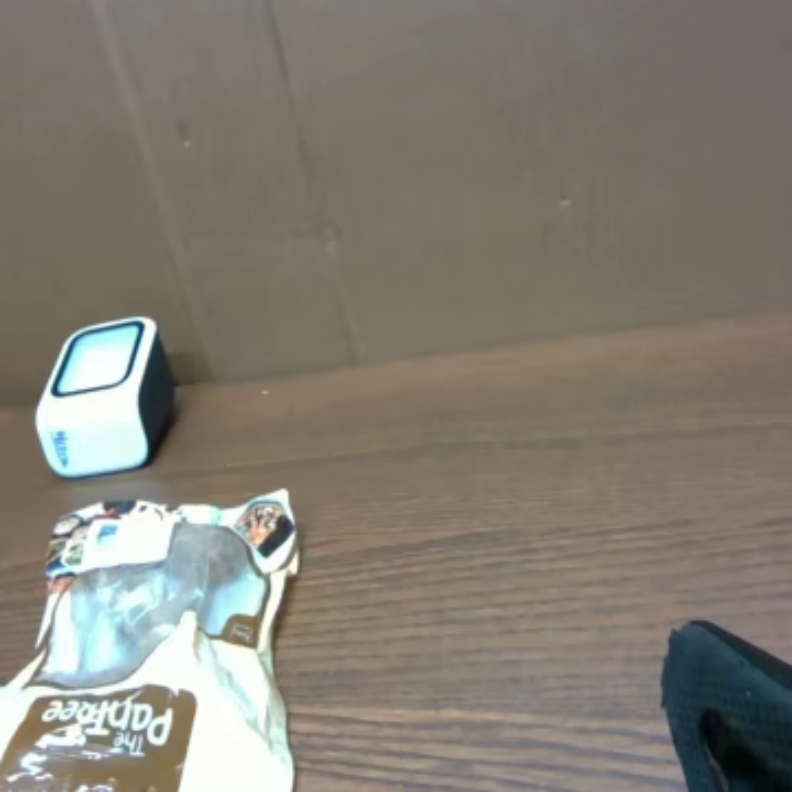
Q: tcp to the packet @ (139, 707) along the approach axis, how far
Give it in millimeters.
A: 137
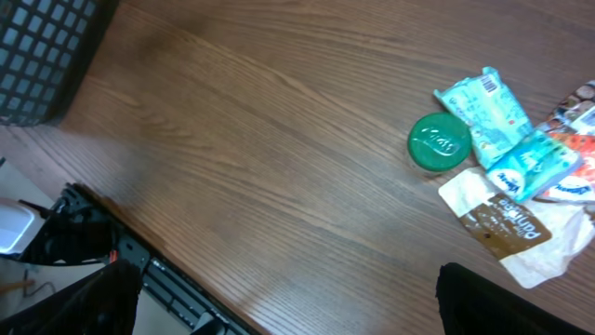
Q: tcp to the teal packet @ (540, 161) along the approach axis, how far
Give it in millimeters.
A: 219
